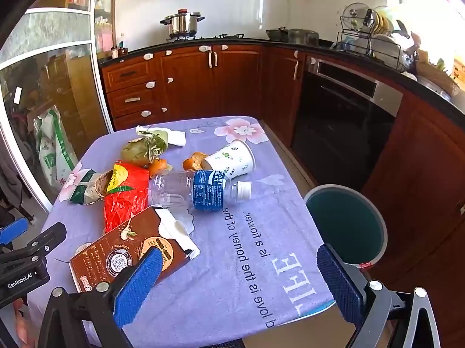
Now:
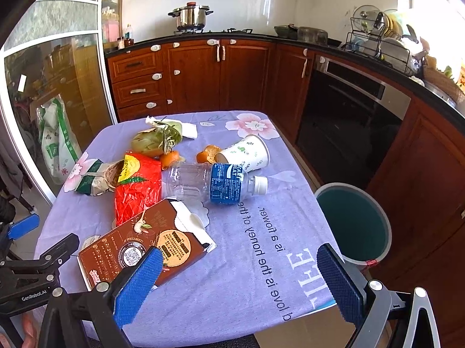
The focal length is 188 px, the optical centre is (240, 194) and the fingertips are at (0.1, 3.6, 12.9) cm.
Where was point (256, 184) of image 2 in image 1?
[239, 190]
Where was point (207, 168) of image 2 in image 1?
[190, 175]
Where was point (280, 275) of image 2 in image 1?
[265, 281]
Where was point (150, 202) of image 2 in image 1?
[137, 210]
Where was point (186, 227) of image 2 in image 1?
[170, 233]
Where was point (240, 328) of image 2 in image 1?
[223, 334]
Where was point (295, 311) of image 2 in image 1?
[279, 318]
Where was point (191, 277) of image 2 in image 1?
[176, 283]
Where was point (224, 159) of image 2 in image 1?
[208, 166]
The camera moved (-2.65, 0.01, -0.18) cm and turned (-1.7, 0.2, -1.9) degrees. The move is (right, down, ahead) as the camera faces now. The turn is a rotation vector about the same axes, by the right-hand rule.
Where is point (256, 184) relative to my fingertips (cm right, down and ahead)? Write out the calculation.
In image 1: (239, 190)
Lens distortion: small
Without the rotation = (239, 190) rotated by (1.7, -0.2, 1.9) degrees = (239, 184)
Parallax in x = 239 - 256 = -17 px
Pixels from centre = 239 - 240 = -1 px
Depth = (focal length · move right - pixels from centre · move ahead) / parallax = (188 · (-2.65) - (-1) · (-0.18)) / (-17) = (-498.2 - 0.18) / (-17) = -498.38 / (-17) = 29.3 cm
Right of the camera ≈ 2.6 cm
Down from the camera ≈ -1.4 cm
From the fingertips = (right, down, depth) - fingertips = (2.6, -1.4, 29.3) - (0.1, 3.6, 12.9) = (2.5, -5.0, 16.4) cm
Would closing now pinch that exact spot? no
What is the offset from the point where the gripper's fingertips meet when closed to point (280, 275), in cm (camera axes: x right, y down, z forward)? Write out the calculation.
In image 1: (265, 281)
Lens distortion: too large to triangulate
Depth by eye ≈ 23.5 cm
Right of the camera ≈ 5.5 cm
Down from the camera ≈ 11.2 cm
From the fingertips = (right, down, depth) - fingertips = (5.5, 11.2, 23.5) - (0.1, 3.6, 12.9) = (5.4, 7.6, 10.6) cm
Would closing now pinch that exact spot? no
